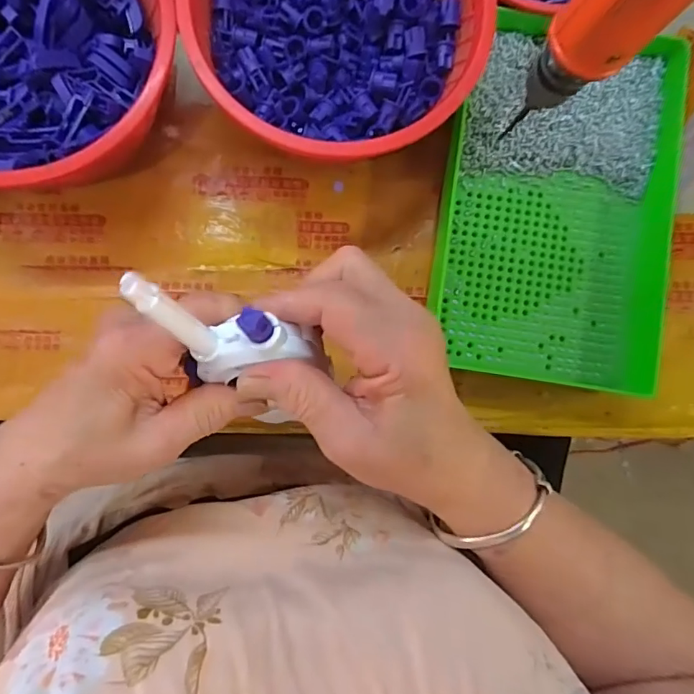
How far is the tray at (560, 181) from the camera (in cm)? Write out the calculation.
Opposite edges: (541, 17), (492, 375)
Physical span ≈ 24.7 cm
Span in pixels = √((541 - 492)² + (375 - 17)²) = 361 px
Focal length ≈ 500 px
Distance from the camera = focal length × physical span / span in pixels = 500 × 24.7 / 361 = 34.2 cm
